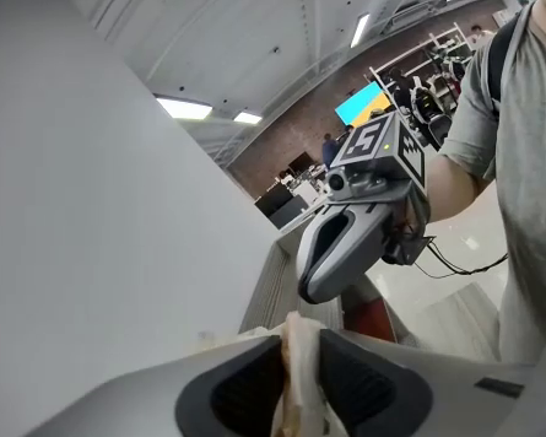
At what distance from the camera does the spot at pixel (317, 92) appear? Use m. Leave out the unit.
4.107
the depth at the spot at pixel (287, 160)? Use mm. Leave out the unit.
4810
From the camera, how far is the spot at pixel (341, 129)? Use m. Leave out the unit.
4.266
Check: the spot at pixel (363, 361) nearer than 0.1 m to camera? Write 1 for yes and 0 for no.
1
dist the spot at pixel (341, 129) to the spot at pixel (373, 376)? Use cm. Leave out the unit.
507.8
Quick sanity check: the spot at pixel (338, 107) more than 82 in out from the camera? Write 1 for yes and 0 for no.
1
